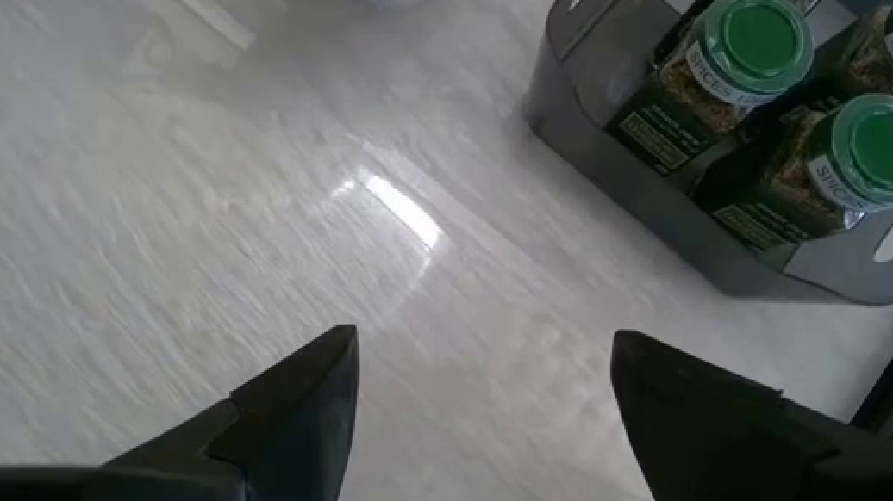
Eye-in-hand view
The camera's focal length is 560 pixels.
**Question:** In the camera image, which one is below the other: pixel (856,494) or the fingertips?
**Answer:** Pixel (856,494)

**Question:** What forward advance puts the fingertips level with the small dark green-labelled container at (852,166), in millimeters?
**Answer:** About 109mm

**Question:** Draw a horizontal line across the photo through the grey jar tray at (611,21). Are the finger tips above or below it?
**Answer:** Below

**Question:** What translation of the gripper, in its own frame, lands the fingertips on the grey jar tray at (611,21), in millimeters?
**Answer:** 95mm right; 70mm up; 268mm forward

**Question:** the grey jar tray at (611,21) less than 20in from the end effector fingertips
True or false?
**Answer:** True

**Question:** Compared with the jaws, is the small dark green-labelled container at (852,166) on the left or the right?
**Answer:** Right

